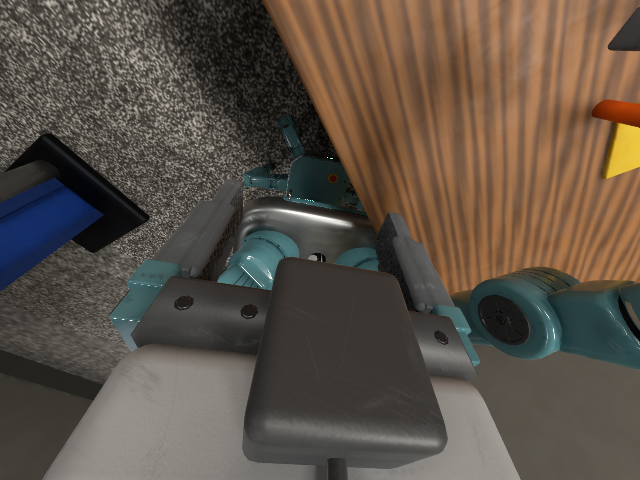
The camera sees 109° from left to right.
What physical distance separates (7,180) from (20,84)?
0.448 m

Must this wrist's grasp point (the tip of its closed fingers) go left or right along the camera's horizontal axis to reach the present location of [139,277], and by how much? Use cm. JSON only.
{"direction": "left", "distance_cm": 5.5}

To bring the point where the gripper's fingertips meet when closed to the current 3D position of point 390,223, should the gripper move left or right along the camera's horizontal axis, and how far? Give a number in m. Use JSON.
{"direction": "right", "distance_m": 0.049}

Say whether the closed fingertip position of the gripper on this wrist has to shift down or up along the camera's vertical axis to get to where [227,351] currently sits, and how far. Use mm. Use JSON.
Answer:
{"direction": "down", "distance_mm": 46}

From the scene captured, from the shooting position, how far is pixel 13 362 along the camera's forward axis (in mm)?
2510

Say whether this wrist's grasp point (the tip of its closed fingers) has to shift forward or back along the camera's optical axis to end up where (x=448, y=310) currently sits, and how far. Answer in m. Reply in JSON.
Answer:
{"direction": "back", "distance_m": 0.062}

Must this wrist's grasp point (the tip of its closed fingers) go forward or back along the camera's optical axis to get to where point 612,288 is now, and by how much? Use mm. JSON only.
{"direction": "forward", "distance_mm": 51}

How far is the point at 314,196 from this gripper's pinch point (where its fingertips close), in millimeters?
993

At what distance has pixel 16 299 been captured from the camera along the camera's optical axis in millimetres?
2073

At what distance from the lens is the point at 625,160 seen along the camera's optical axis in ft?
1.353

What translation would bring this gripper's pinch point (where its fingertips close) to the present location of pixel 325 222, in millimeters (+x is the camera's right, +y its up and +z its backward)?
(18, 29, -449)

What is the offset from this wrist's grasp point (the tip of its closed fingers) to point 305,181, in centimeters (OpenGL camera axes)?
(-6.4, 25.7, -92.4)

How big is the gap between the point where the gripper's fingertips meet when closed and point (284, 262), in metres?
0.105

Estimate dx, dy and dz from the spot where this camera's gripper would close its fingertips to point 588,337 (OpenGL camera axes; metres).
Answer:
(0.249, -0.106, -0.054)

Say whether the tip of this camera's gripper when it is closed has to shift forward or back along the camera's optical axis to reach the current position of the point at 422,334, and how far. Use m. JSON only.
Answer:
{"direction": "back", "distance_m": 0.084}

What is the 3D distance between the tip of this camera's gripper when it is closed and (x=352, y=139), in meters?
0.295

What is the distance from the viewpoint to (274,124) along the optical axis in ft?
3.845

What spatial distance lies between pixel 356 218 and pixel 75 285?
101.59 inches

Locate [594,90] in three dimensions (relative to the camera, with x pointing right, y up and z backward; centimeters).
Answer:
(42.2, 23.0, -35.5)

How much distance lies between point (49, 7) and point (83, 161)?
0.650 meters
